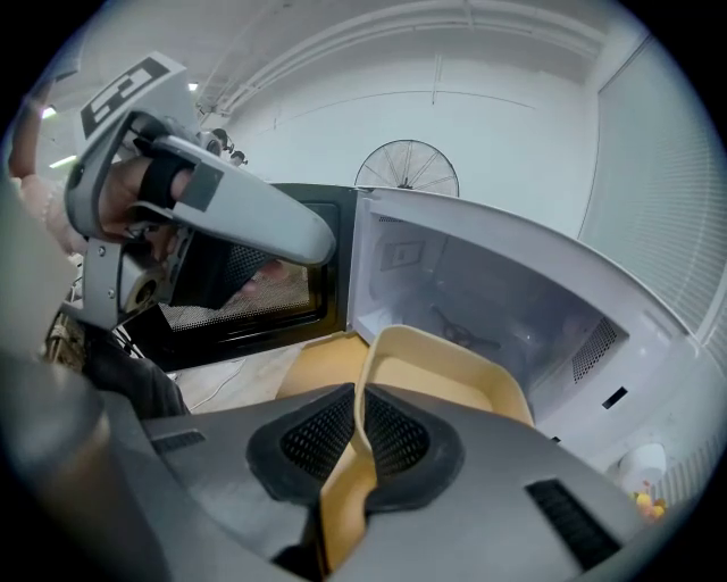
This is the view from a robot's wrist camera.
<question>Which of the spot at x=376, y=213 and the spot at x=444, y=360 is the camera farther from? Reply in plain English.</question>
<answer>That would be the spot at x=376, y=213.</answer>
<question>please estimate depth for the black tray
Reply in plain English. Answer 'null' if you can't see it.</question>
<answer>null</answer>
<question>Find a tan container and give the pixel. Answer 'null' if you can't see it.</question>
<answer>x=454, y=365</answer>
